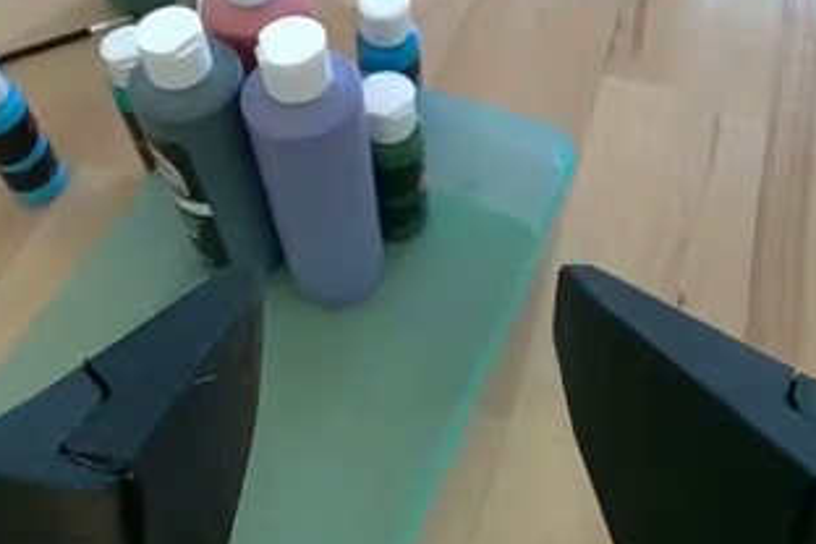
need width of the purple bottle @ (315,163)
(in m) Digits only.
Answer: 0.046
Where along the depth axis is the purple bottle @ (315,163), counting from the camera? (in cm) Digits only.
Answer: 34.2
